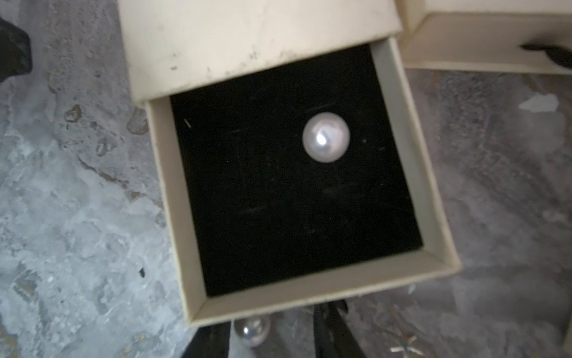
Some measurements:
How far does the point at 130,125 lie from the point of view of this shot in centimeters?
11.3

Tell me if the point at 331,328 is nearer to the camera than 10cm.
Yes

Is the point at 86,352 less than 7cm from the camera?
No

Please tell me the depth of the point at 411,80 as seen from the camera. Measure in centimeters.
10.4

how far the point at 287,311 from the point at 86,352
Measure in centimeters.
8.8

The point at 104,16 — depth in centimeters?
11.4

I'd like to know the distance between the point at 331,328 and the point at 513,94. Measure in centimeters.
10.2

